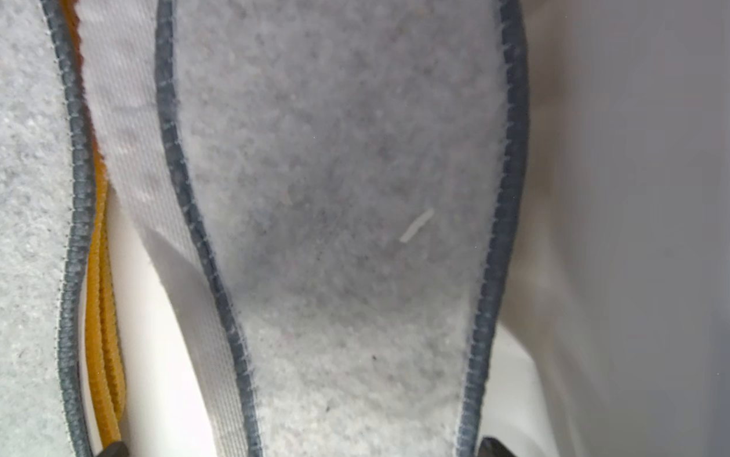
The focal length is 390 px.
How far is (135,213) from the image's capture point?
0.305ft

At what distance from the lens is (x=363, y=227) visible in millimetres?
93

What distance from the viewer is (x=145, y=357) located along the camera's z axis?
0.505ft

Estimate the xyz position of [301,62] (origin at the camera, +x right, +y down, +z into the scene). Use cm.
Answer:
(-1.5, -3.4, 8.7)

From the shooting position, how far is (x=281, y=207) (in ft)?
0.30

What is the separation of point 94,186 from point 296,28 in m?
0.08

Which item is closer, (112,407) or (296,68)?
(296,68)

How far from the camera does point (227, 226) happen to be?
0.09 m

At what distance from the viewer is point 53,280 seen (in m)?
0.11

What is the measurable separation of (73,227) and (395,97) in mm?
104

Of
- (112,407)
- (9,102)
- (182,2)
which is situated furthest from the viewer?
(112,407)

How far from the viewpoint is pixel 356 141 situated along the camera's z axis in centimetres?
9.0

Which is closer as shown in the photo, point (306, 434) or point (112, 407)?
point (306, 434)

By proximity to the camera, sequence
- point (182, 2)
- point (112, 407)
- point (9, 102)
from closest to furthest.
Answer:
point (182, 2), point (9, 102), point (112, 407)

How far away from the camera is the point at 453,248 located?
9.5 cm

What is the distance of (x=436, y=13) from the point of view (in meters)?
0.09

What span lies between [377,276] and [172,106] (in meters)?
0.06

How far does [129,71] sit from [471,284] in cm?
9.6

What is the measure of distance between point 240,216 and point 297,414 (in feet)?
0.17

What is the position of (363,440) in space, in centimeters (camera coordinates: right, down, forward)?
(-0.1, 5.1, 10.1)

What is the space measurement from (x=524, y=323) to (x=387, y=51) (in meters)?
0.09

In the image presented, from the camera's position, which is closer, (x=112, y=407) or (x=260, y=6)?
(x=260, y=6)

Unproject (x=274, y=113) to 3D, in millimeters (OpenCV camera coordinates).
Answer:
(-21, -25, 88)
